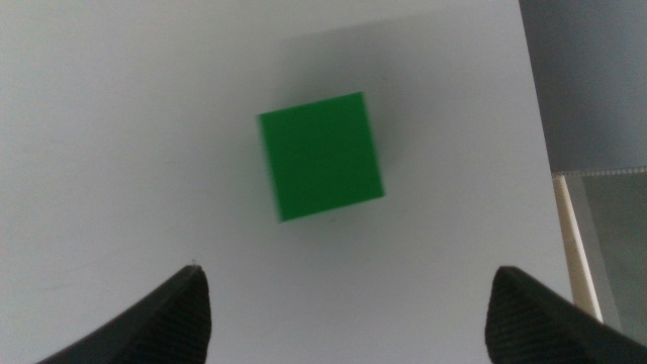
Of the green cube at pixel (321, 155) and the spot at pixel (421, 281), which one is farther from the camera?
The spot at pixel (421, 281), by depth.

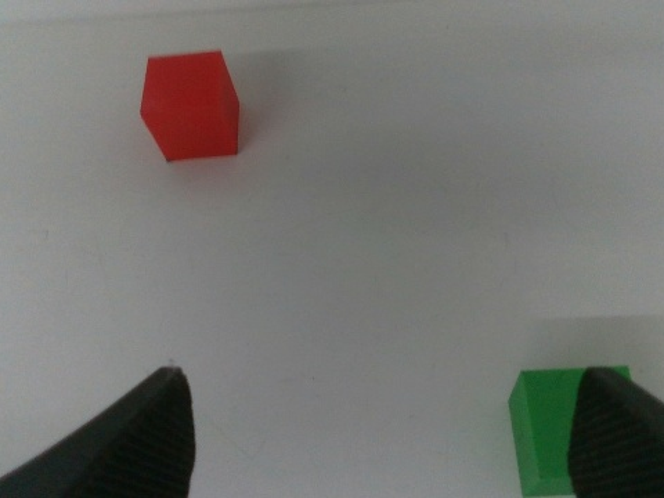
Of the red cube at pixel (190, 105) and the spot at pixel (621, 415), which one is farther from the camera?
The red cube at pixel (190, 105), by depth.

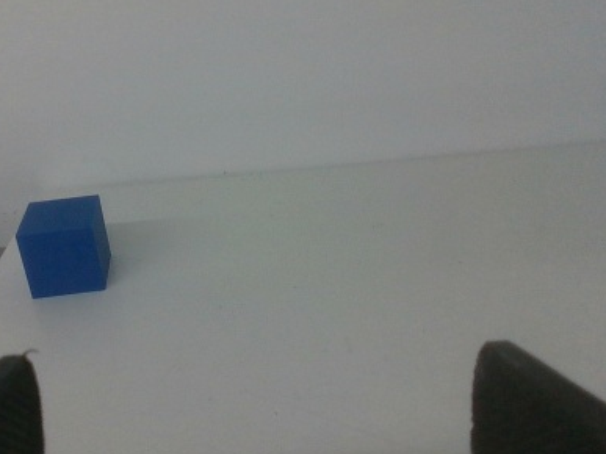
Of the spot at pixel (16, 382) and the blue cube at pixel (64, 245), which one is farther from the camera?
The blue cube at pixel (64, 245), by depth.

